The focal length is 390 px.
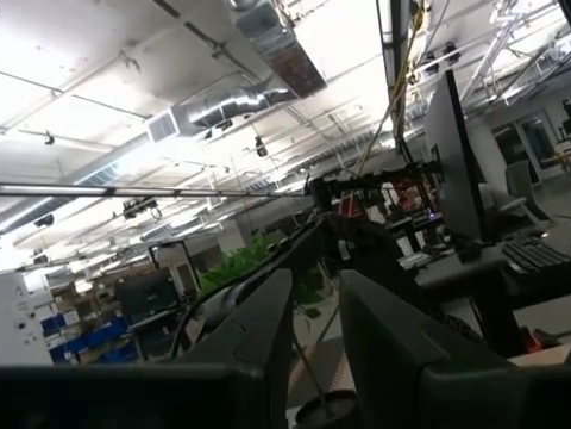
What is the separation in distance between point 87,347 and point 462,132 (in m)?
5.12

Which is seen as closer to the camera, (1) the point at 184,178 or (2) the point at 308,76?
(2) the point at 308,76

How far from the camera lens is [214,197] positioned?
554.7 cm

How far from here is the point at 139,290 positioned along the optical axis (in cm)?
465.7

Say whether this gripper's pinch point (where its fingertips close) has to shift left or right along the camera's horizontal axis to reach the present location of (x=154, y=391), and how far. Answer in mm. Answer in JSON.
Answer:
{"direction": "left", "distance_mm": 21}

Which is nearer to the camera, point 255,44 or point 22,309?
point 255,44

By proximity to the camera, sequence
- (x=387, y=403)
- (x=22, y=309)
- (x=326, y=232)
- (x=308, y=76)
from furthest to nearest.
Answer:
1. (x=22, y=309)
2. (x=308, y=76)
3. (x=326, y=232)
4. (x=387, y=403)

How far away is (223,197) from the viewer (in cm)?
557.2

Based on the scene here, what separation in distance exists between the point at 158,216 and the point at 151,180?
557 mm

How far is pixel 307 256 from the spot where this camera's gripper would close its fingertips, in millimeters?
353

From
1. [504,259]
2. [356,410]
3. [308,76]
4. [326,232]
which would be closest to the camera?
[326,232]

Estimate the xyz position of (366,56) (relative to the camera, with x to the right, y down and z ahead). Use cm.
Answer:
(86.4, -167.5, 410.3)

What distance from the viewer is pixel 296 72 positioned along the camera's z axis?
11.566 feet

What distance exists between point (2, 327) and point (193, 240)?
2.41 metres

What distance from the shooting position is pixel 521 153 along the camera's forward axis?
486.8 cm

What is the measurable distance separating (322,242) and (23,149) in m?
4.27

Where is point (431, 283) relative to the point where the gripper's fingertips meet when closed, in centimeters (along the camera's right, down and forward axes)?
(39.6, 17.0, 96.2)

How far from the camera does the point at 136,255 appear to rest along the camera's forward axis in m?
5.30

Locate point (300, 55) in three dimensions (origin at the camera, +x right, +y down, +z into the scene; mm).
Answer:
(124, -1345, 3270)

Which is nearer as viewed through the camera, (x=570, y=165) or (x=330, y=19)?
(x=330, y=19)

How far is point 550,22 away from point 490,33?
0.72 metres

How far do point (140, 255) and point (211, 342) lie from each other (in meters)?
5.63

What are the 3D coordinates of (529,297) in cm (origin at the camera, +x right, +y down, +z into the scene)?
(61.9, 21.0, 97.2)

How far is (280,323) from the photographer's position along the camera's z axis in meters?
0.07

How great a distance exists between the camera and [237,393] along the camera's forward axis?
0.04 meters

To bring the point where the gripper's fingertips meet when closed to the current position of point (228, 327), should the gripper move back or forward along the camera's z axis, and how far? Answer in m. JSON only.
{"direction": "back", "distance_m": 0.039}

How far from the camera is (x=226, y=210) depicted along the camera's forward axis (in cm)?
561.7
